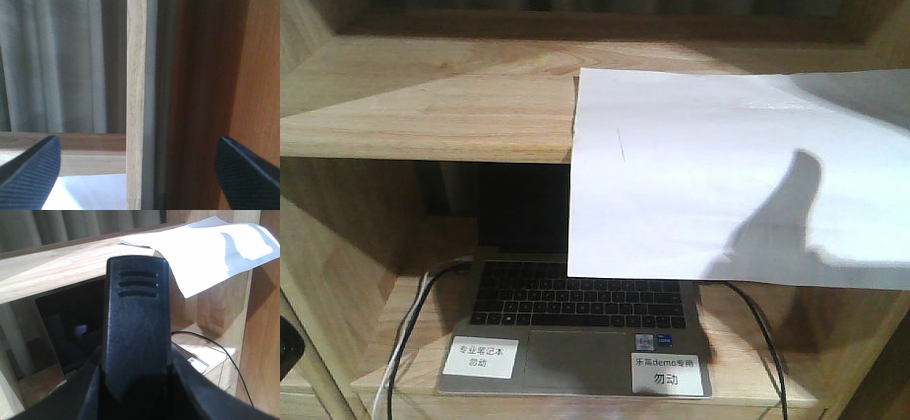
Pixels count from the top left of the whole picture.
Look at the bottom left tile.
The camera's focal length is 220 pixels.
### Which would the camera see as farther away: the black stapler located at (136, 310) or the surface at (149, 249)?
The surface at (149, 249).

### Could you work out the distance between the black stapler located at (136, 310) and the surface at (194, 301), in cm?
Approx. 64.6 cm.

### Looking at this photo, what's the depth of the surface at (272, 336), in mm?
Approx. 559 mm.

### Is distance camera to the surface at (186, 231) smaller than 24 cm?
No.

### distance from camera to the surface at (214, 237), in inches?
Approx. 15.3 in.

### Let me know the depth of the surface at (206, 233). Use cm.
Approx. 40.4 cm.

